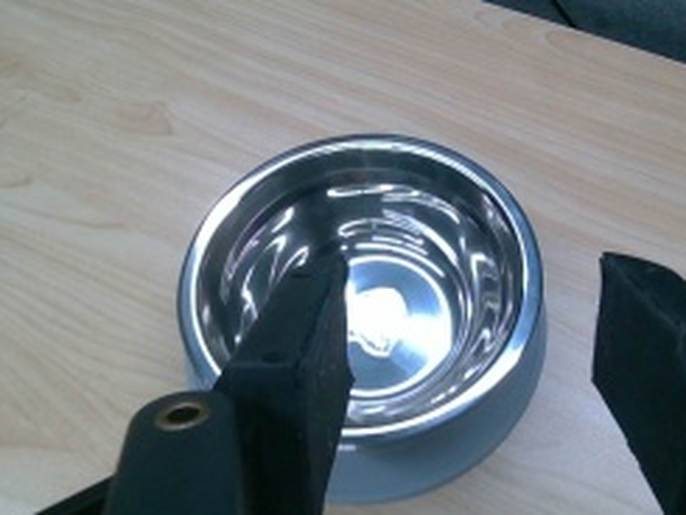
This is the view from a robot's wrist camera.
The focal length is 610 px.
Find a steel bowl. Give the pixel, then the depth in cm. If it isn't there, say "can't see it". (x=365, y=295), 28.0 centimeters
Taking depth into account, what's the distance between point (x=119, y=202) and point (x=477, y=99)? about 20.4 centimeters
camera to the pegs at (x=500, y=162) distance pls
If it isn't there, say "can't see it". can't see it
Camera-to-point (x=127, y=57) range? about 40.2 centimeters
